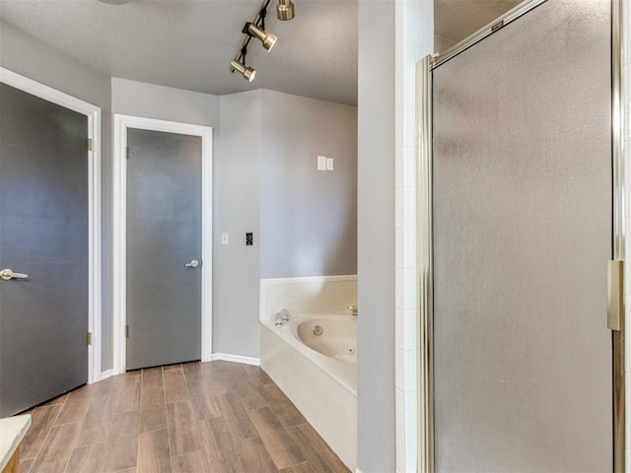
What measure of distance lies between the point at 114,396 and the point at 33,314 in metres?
0.75

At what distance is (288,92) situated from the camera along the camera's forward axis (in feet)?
9.84

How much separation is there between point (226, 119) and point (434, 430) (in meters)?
2.80

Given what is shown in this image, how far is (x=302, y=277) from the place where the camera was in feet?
10.2

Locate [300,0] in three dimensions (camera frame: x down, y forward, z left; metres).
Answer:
(-1.19, 1.78, 0.08)

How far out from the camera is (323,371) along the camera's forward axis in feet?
6.30

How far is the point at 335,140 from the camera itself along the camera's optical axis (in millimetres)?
3244

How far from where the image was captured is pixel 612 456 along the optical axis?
2.38ft

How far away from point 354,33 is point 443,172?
139cm

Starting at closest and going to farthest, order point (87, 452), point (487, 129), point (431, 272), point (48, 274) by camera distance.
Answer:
point (487, 129), point (431, 272), point (87, 452), point (48, 274)

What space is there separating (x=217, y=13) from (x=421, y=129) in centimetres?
141

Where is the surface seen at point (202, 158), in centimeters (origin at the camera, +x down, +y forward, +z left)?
(-67, 303, 97)

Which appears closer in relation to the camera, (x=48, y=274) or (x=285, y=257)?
(x=48, y=274)

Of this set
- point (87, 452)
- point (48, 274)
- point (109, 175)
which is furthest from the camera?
point (109, 175)

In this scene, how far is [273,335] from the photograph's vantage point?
268cm

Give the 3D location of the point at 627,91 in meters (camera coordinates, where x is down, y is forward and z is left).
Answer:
(-0.28, 0.69, -0.61)

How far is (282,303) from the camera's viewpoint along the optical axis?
303cm

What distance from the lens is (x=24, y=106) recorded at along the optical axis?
2174mm

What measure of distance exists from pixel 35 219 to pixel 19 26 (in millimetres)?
1139

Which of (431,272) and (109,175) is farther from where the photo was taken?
(109,175)

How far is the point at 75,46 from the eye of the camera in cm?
229

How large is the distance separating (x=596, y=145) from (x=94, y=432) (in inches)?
101

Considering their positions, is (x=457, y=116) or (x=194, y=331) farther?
(x=194, y=331)
